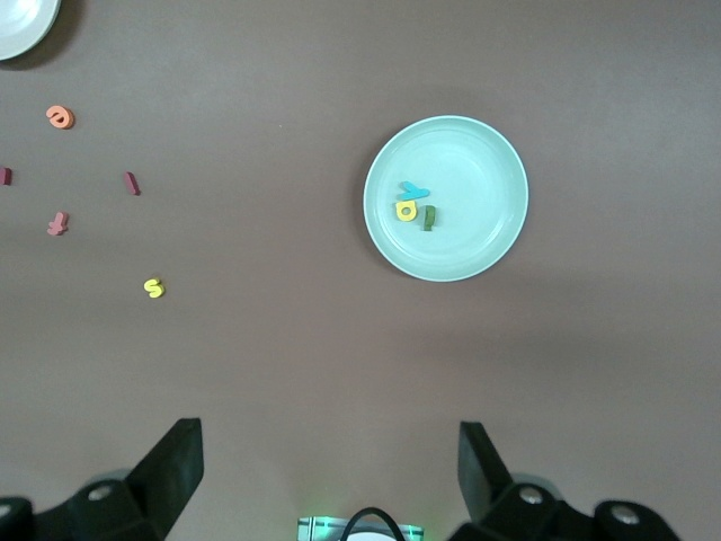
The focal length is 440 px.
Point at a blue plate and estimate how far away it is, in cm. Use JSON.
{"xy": [454, 157], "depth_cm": 53.0}
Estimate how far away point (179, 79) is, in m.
0.516
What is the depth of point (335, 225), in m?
0.560
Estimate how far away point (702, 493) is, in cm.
65.8
